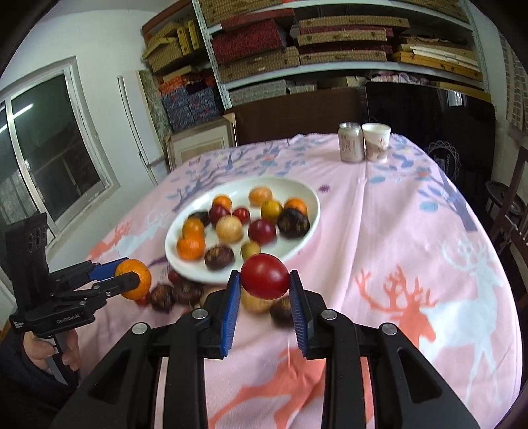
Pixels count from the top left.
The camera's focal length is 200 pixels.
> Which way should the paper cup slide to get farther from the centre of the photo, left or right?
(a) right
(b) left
(a)
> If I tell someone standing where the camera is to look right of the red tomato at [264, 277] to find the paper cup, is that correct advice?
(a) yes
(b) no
(a)
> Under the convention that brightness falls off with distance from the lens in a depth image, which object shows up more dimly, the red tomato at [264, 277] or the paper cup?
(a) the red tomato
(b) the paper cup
(b)
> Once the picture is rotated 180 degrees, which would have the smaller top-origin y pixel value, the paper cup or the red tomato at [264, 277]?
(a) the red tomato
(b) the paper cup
(a)
